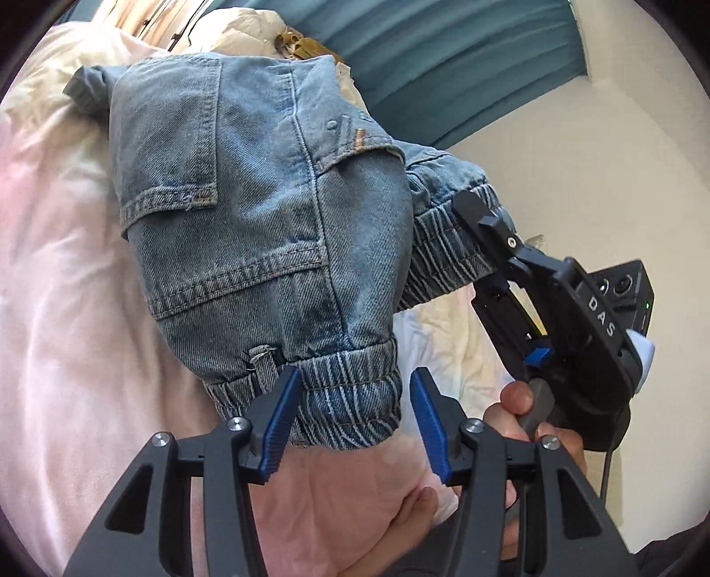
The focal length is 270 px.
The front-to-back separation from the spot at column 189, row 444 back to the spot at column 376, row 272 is 5.2 cm.
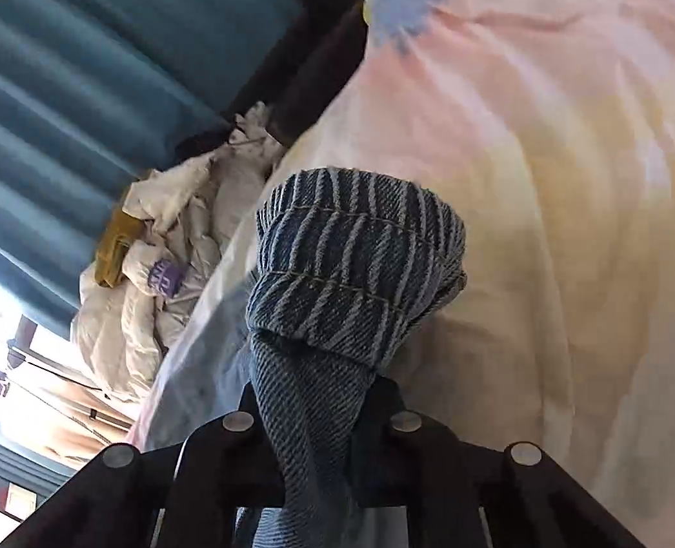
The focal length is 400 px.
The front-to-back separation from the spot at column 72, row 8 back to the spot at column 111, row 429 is 42.4 cm.
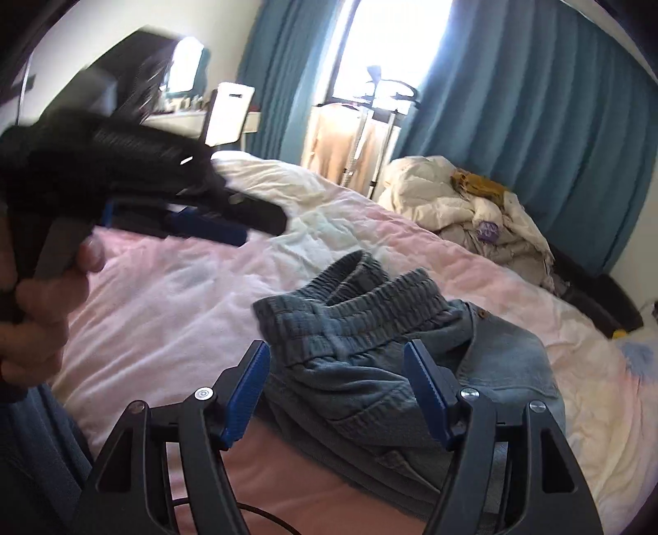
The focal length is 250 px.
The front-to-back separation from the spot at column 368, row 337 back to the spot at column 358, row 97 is 90.8 cm.
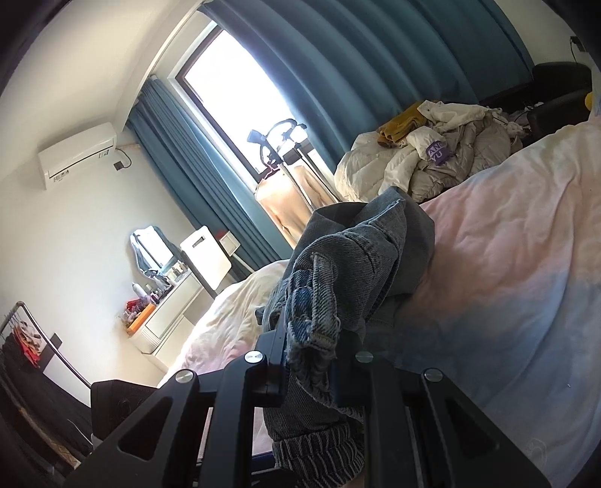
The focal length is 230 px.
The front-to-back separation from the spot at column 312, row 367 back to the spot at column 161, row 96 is 125.6 cm.
